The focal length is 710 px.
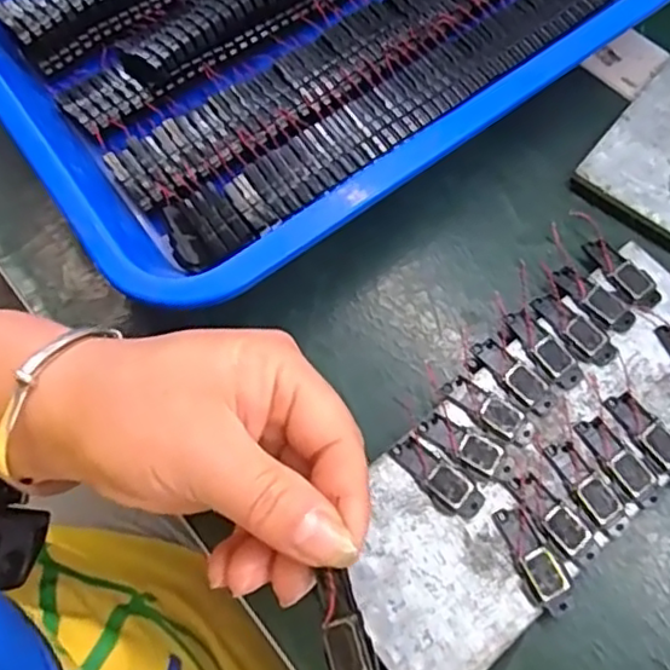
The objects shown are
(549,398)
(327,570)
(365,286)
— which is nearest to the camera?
(327,570)

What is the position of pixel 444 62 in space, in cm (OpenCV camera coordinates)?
(5.6, -14.0, 34.8)

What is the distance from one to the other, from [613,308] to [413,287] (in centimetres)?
8.8

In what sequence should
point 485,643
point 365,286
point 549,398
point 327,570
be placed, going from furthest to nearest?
1. point 365,286
2. point 549,398
3. point 485,643
4. point 327,570

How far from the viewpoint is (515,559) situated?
0.276 metres

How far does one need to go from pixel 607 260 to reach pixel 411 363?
0.331 feet

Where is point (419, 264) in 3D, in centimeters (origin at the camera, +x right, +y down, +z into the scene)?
(3.9, -3.4, 32.8)

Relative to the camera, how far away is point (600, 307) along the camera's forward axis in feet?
1.004

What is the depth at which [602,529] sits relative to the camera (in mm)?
276

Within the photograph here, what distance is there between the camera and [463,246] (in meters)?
0.330

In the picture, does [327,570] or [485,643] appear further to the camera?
[485,643]

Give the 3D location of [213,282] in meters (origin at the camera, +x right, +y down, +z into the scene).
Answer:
(-0.048, -0.022, 0.282)

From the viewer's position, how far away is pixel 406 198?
34.4 centimetres

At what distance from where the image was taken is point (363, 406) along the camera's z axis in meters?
0.304

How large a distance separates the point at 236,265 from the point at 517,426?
130mm

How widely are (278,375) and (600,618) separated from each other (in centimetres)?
15.4

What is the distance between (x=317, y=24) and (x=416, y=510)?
0.256 m

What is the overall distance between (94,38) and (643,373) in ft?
1.057

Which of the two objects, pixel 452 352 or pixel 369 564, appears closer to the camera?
pixel 369 564

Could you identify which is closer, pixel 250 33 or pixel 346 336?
pixel 346 336

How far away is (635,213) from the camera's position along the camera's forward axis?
323 mm

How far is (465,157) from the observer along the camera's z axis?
1.143 ft

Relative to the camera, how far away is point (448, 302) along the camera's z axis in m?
0.320
